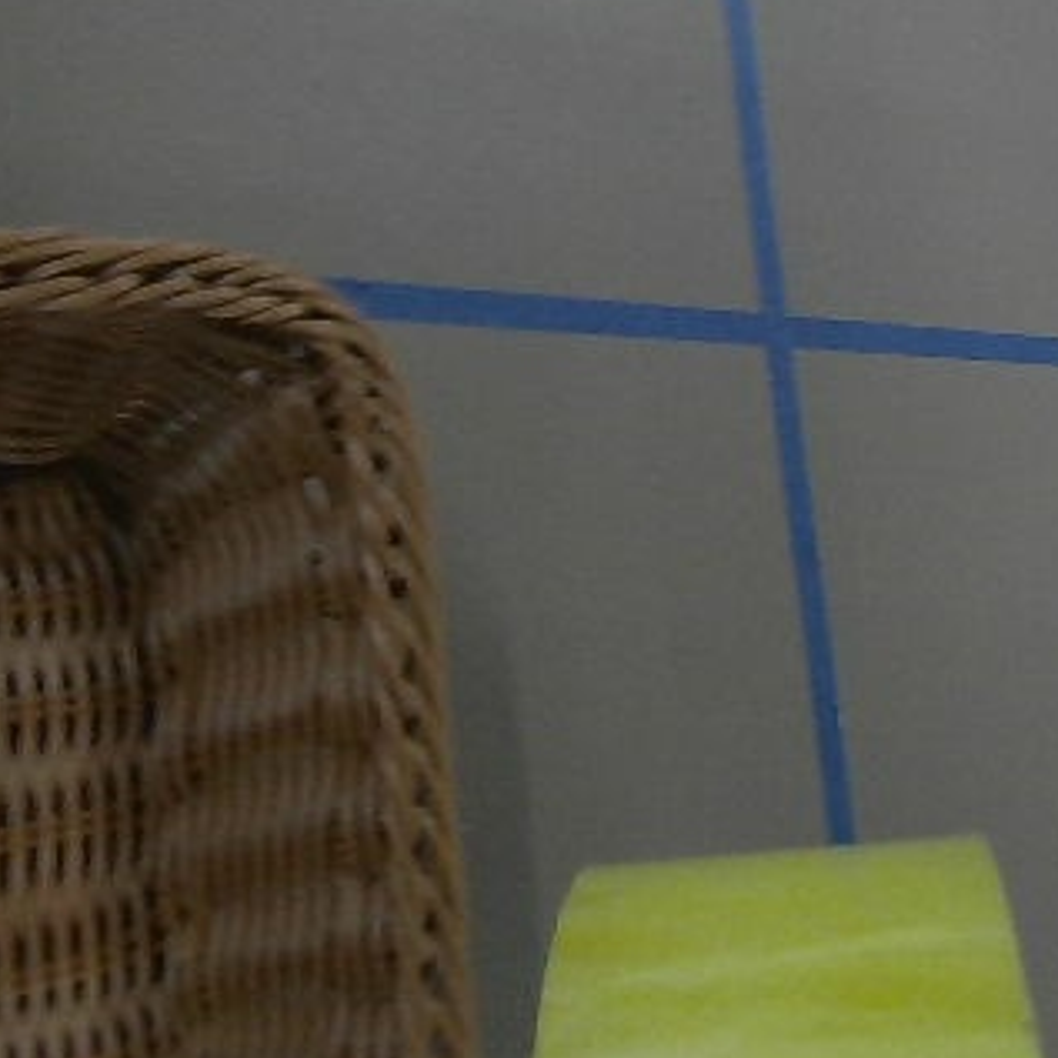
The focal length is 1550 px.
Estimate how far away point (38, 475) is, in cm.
30.2
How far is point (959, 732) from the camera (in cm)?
45.5
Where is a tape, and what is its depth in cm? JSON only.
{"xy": [779, 1016], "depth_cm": 15.5}
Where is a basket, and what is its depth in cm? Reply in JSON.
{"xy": [35, 799], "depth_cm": 28.8}
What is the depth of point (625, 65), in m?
0.431
